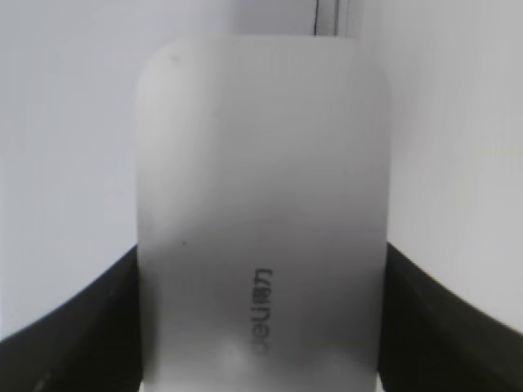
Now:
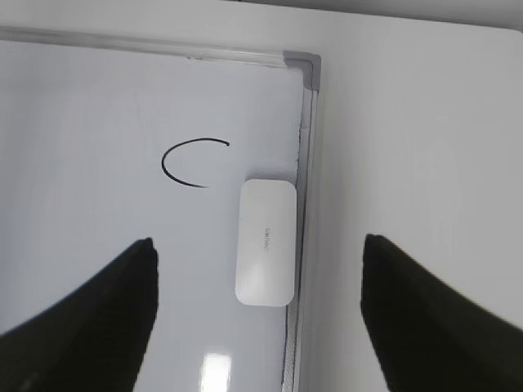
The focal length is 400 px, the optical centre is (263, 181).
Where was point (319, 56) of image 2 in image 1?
out of view
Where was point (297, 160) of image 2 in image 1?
out of view
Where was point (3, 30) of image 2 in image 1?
out of view
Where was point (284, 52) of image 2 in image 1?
out of view
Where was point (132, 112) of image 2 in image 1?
out of view
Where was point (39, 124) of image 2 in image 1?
out of view
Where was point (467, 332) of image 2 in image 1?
on the gripper
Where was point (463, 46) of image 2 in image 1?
out of view
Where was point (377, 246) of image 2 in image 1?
on the gripper
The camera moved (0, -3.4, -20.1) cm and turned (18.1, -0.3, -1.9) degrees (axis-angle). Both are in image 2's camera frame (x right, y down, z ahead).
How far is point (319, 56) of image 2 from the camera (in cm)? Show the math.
Same point in image 1: out of view, so can't triangulate
Estimated depth ≈ 49.5 cm
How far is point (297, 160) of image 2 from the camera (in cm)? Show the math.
Same point in image 1: out of view, so can't triangulate
Estimated depth ≈ 46.9 cm
